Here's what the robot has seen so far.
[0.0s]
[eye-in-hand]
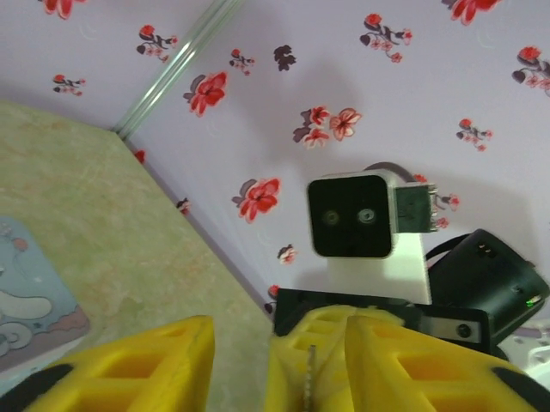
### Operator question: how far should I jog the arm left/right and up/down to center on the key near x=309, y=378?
Right 0.9 centimeters, then down 1.8 centimeters.

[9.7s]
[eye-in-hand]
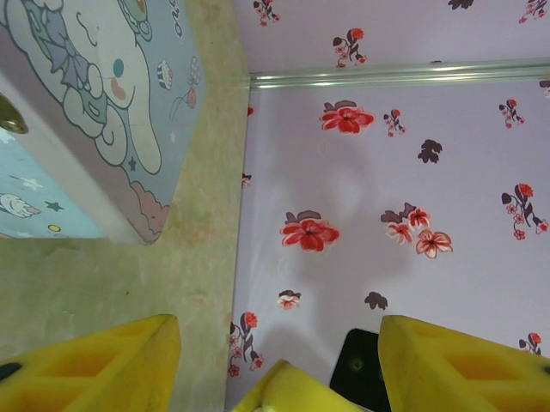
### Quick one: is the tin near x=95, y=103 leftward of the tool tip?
Yes.

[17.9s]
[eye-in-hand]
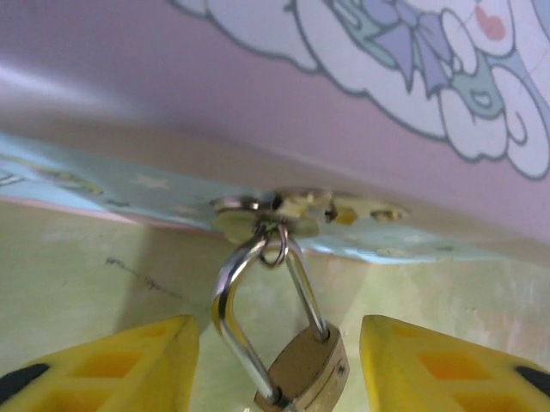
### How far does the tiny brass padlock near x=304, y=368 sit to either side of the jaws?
Right 0.7 centimeters.

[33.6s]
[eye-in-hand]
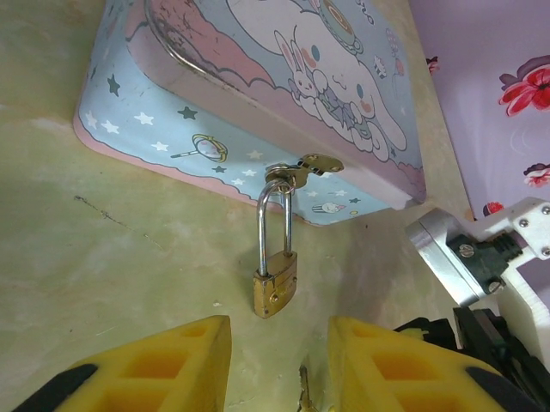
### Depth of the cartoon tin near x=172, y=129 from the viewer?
12.3 centimeters.

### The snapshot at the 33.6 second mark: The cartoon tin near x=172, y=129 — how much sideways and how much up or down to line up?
Left 4.0 centimeters, then up 3.7 centimeters.

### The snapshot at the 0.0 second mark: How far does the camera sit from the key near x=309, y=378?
9.7 centimeters.

